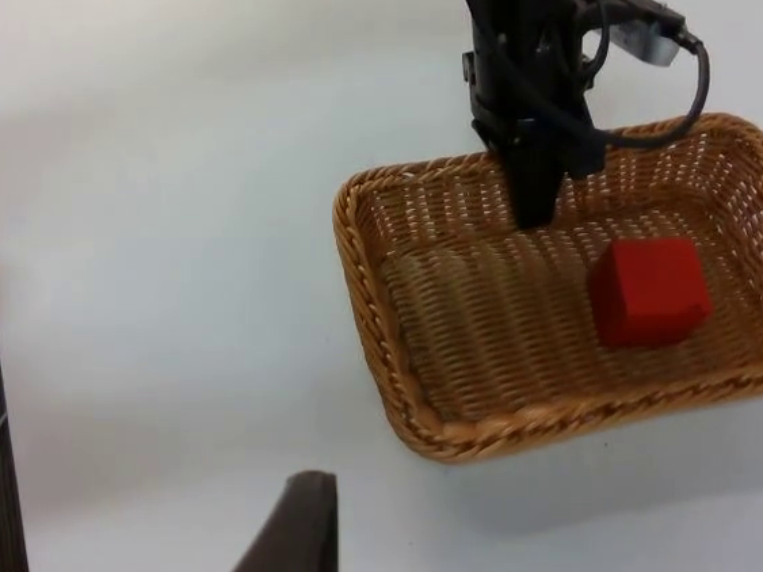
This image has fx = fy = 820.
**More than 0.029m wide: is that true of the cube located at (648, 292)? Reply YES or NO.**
YES

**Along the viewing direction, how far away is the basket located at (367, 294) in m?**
0.470m

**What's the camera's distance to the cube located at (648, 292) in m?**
0.478m

